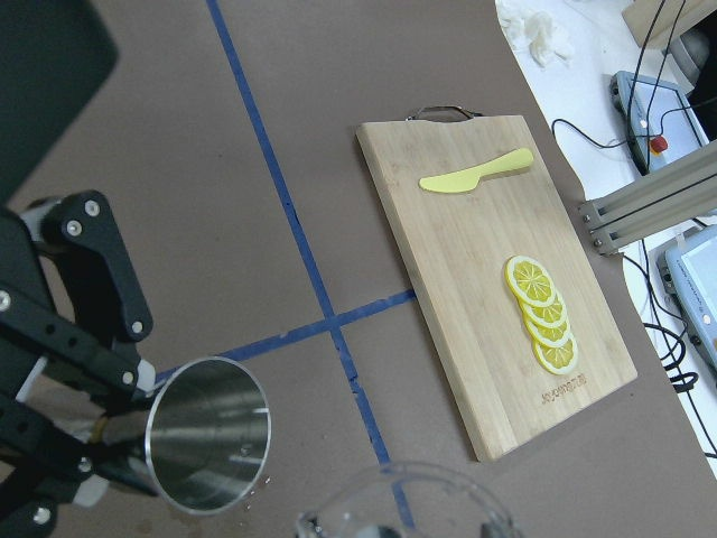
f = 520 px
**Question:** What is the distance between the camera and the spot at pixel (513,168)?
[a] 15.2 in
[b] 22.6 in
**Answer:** b

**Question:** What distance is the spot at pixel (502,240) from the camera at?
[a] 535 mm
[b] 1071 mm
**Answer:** a

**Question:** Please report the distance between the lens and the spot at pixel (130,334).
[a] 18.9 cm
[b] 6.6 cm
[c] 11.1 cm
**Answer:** a

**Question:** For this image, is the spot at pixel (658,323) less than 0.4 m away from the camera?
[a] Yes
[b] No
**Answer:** b

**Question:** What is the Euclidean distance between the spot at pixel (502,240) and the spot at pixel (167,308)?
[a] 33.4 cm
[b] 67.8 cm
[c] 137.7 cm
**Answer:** a

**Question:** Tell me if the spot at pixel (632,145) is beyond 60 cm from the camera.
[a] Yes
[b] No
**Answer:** a

